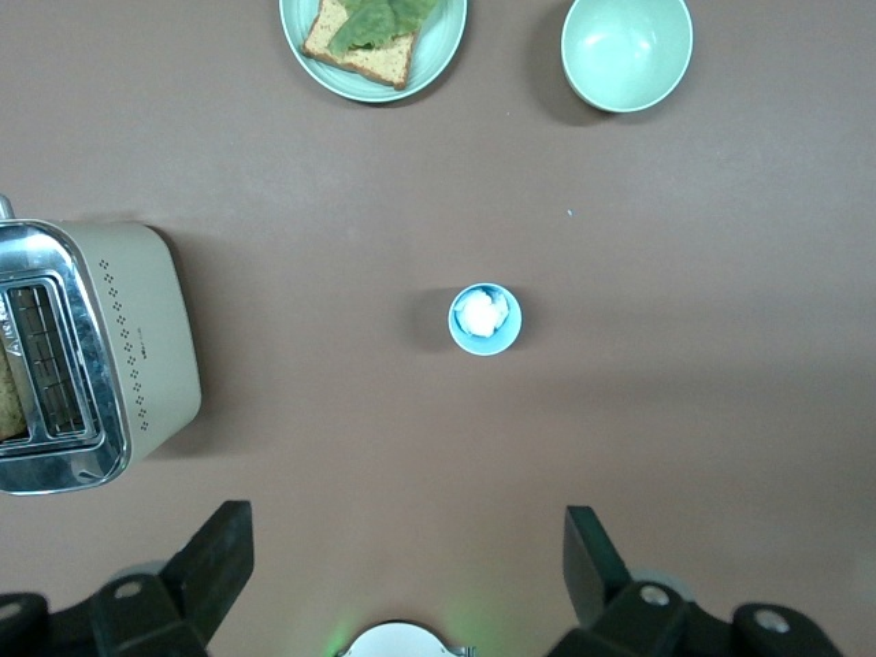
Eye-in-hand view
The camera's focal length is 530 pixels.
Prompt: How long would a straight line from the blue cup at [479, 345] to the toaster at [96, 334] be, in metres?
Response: Just about 0.371 metres.

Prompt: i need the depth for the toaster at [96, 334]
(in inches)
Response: The camera is 18.4 inches from the toaster at [96, 334].

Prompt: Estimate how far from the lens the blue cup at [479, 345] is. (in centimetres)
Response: Around 59.4 centimetres.

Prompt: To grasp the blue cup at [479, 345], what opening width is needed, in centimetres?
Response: Around 8.2 centimetres across.

